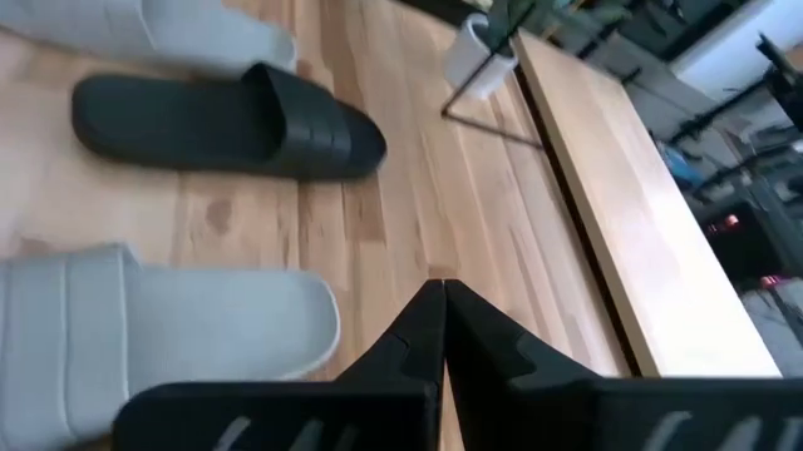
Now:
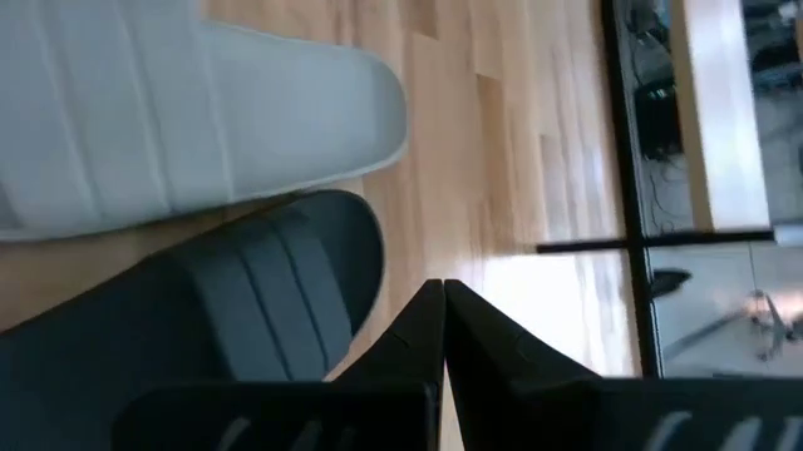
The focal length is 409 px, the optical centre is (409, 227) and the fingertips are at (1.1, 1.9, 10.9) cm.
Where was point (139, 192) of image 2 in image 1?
[43, 425]
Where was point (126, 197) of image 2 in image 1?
[29, 428]
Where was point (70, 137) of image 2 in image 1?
out of view
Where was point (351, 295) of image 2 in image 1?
out of view
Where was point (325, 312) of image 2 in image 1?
out of view
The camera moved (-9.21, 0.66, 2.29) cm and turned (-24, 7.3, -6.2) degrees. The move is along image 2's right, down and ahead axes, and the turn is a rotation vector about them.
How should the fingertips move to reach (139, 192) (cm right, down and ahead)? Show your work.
Same point in image 1: (43, 425)
Lens distortion: small
Without the rotation = (43, 425) rotated by (24, -7.3, 6.2) degrees = (-33, 209)
Shift in x = -33 − 139 = -172 px
Pixels from centre = -33 − 409 = -442 px
Depth = (focal length × move right − pixels from centre × move ahead) / shift = (409 × (-9.21) − (-442) × 2.29) / (-172) = (-3766.89 − (-1012.18)) / (-172) = -2754.71 / (-172) = 16.0 cm
Right of the camera = (x − centre x) × depth / focal length = (139 − 409) × 16.0 / 409 = -10.6 cm
Down from the camera = (y − centre y) × depth / focal length = (192 − 227) × 16.0 / 409 = -1.4 cm
Offset = (right, down, depth) − fingertips = (-10.6, -1.4, 16.0) − (1.1, 1.9, 10.9) = (-11.7, -3.3, 5.1) cm
Between the fingers? no
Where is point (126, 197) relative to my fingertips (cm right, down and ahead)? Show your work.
Same point in image 1: (29, 428)
Lens distortion: small
Without the rotation = (29, 428) rotated by (24, -7.3, 6.2) degrees = (-49, 211)
Shift in x = -49 − 126 = -175 px
Pixels from centre = -49 − 409 = -458 px
Depth = (focal length × move right − pixels from centre × move ahead) / shift = (409 × (-9.21) − (-458) × 2.29) / (-175) = (-3766.89 − (-1048.82)) / (-175) = -2718.07 / (-175) = 15.5 cm
Right of the camera ≈ -10.9 cm
Down from the camera ≈ -1.2 cm
Offset = (right, down, depth) − fingertips = (-10.9, -1.2, 15.5) − (1.1, 1.9, 10.9) = (-12.0, -3.1, 4.6) cm
Between the fingers? no
